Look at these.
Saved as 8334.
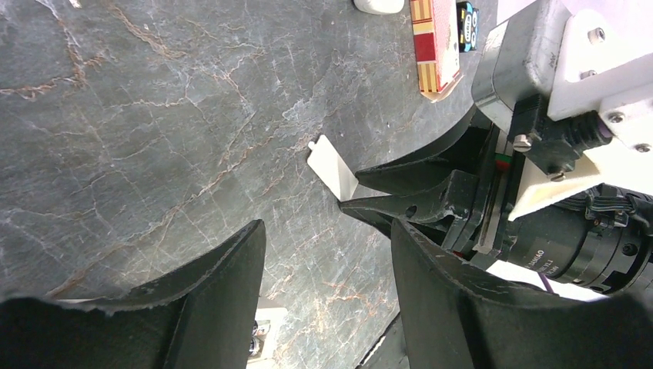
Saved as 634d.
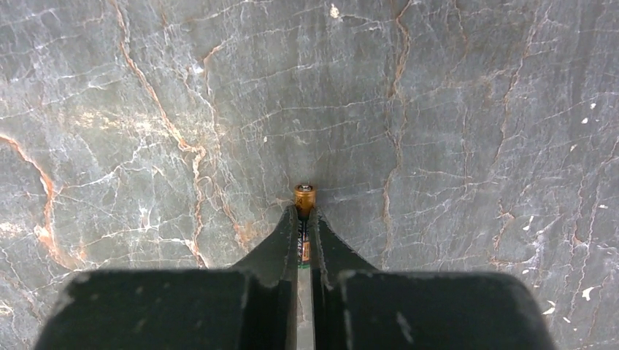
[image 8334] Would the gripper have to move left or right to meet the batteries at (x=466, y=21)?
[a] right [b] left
[a] right

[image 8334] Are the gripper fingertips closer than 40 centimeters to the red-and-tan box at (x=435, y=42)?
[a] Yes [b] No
[a] Yes

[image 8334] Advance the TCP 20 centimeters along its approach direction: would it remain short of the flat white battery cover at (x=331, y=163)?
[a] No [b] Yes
[a] No

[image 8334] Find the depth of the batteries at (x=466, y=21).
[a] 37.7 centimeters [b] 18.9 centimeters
[a] 37.7 centimeters

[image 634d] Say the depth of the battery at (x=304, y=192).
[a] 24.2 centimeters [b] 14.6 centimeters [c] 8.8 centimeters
[b] 14.6 centimeters

